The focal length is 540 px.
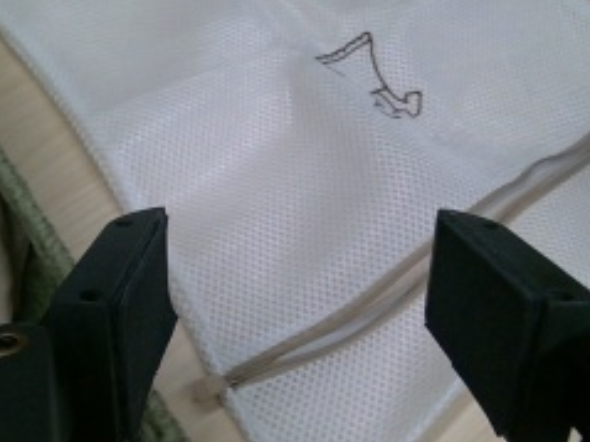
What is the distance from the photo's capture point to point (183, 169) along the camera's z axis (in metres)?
0.315

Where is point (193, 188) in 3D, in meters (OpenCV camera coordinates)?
(-0.059, -0.018, 0.310)

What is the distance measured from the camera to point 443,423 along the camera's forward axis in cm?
26.8

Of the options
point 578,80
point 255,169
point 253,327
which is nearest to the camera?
point 253,327

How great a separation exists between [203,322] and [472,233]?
199 mm

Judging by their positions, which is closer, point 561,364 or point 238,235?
point 561,364

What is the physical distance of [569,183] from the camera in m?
0.345

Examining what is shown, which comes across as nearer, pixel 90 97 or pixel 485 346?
pixel 485 346

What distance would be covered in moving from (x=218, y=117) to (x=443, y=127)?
14.4 centimetres

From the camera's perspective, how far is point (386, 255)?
11.34 inches

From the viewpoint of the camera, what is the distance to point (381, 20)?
0.380m

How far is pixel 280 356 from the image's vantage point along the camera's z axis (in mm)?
266

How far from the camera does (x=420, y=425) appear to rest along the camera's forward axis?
0.253 m

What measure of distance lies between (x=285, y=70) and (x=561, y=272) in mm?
292

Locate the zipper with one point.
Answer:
(430, 255)

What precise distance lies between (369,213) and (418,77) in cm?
12.1

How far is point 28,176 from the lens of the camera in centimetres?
31.1

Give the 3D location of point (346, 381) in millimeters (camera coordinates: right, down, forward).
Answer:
(26, 81, 267)
